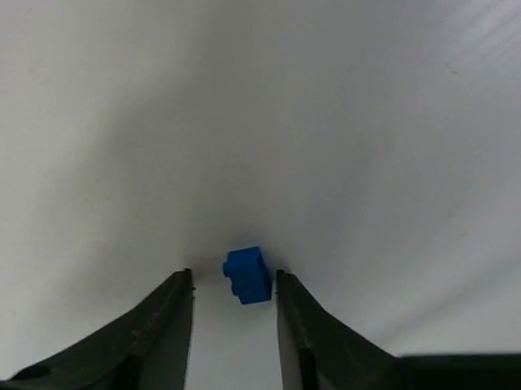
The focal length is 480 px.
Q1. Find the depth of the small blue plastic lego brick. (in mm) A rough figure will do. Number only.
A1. 141

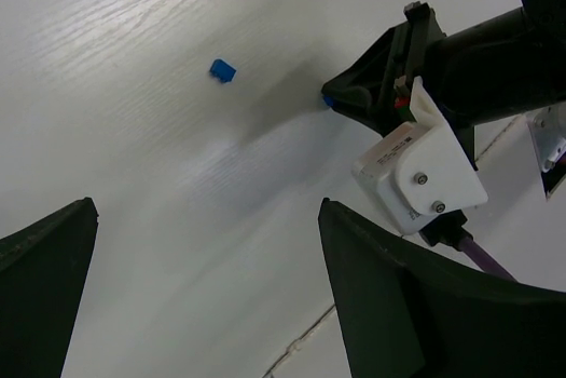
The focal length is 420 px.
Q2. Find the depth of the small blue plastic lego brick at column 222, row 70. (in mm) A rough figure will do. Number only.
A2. 305

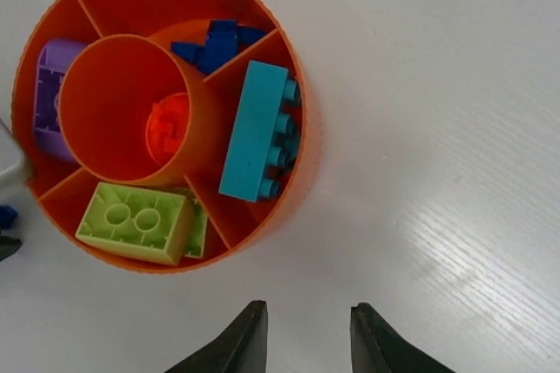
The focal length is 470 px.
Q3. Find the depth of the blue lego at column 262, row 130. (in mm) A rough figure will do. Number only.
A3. 217

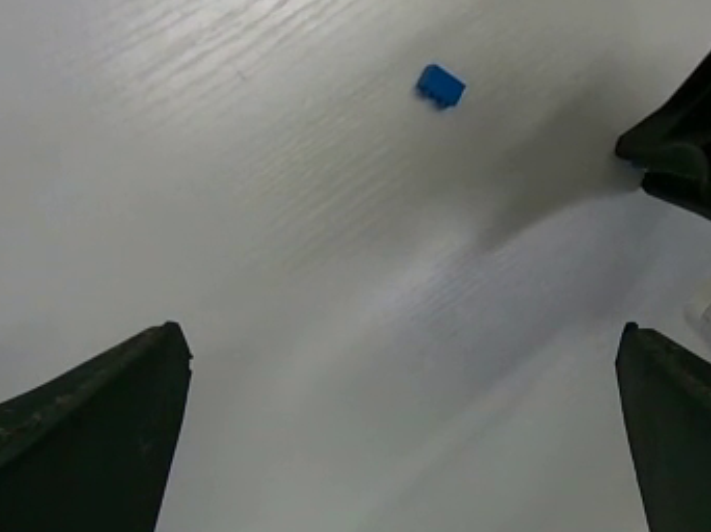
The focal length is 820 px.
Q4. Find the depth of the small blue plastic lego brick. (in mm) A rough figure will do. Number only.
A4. 316

